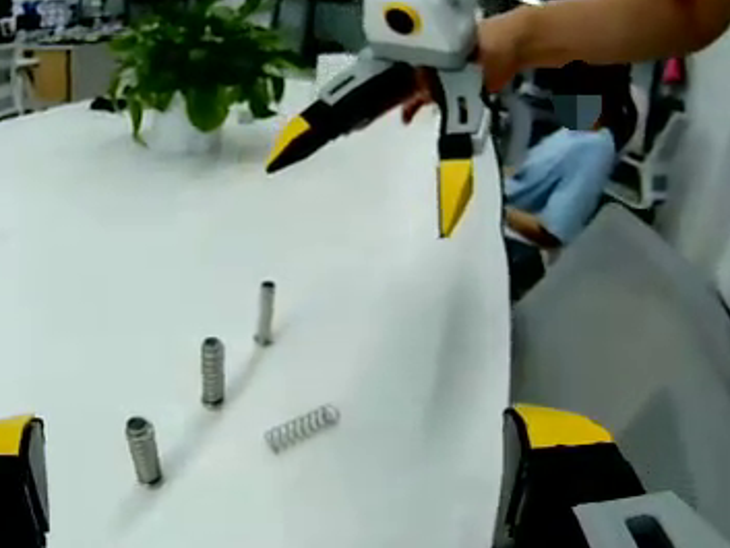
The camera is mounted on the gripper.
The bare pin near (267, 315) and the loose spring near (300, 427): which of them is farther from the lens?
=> The bare pin.
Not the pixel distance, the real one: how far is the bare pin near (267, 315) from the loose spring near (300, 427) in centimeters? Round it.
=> ~10 cm.
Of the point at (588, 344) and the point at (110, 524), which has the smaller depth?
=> The point at (110, 524).
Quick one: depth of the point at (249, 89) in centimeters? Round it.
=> ~71 cm.
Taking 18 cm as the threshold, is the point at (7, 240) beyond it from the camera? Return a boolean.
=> True
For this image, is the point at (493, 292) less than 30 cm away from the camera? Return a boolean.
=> False
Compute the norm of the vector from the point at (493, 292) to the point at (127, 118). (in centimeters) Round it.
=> ~92 cm.
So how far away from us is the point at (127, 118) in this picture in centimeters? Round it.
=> ~91 cm.
